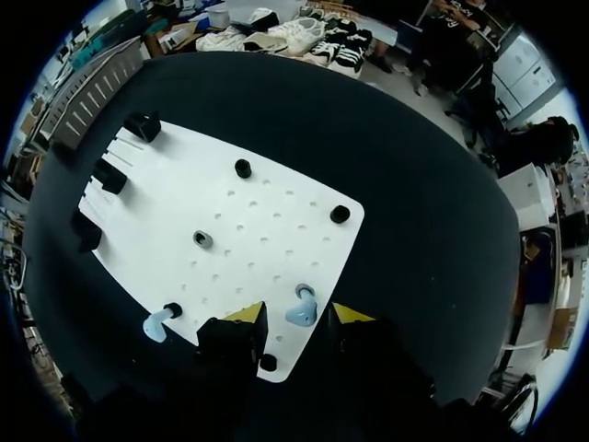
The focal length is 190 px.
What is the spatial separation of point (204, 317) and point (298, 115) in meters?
0.198

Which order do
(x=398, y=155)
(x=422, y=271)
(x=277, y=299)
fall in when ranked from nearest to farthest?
(x=277, y=299)
(x=422, y=271)
(x=398, y=155)

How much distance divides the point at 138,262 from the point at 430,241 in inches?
10.57

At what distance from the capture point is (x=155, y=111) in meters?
0.112

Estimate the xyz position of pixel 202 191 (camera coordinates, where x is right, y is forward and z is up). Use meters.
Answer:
(-0.075, 0.138, 0.031)

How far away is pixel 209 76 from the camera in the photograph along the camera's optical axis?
0.174 m

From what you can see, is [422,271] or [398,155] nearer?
[422,271]

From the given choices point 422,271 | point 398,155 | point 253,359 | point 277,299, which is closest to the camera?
point 253,359

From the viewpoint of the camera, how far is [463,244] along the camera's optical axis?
0.544 ft

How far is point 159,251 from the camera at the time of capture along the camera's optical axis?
0.126m

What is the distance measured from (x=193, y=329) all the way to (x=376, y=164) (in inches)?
8.42

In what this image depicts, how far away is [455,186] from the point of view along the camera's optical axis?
0.180 meters

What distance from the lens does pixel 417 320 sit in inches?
5.68

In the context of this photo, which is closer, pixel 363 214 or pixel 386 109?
pixel 363 214

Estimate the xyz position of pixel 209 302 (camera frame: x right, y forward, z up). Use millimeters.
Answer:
(-65, 124, -52)

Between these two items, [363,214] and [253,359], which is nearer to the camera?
[253,359]

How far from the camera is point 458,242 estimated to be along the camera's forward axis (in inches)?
6.51

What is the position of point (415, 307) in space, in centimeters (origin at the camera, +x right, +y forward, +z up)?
(10.8, 14.7, -7.0)

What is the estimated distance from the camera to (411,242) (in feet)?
0.516

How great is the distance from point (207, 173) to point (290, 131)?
85mm

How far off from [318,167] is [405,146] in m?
0.110

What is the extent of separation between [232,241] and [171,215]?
0.191 ft

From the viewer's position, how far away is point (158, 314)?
0.314 ft
